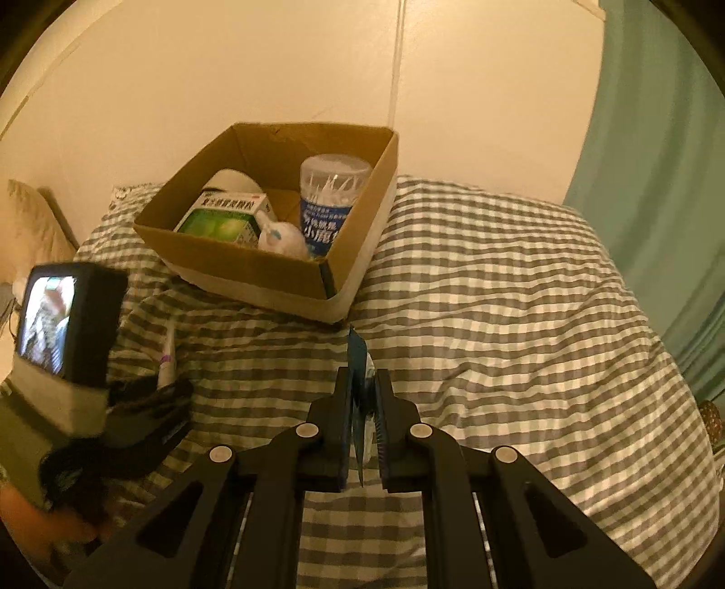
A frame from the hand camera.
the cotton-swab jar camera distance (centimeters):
22
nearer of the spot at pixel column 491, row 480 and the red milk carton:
not in this picture
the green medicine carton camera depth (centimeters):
23
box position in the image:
column 253, row 267
